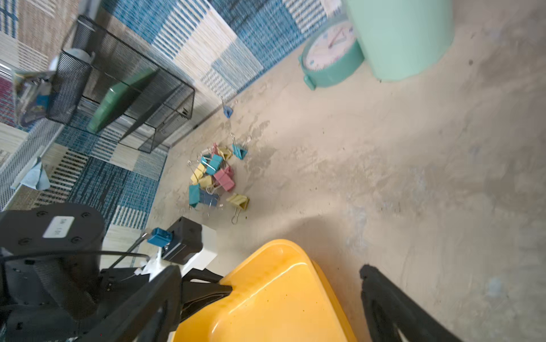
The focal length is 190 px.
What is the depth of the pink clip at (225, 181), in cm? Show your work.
Real span ≈ 5.3 cm
Endpoints: (217, 171), (231, 188)
Span in pixels = √((231 − 217)² + (188 − 171)²) = 22 px
Distance = focal length × real span ÷ span in pixels = 190 × 5.3 ÷ 22 = 45.8 cm
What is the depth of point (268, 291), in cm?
28.6
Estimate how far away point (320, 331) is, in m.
0.23
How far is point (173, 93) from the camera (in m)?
0.67
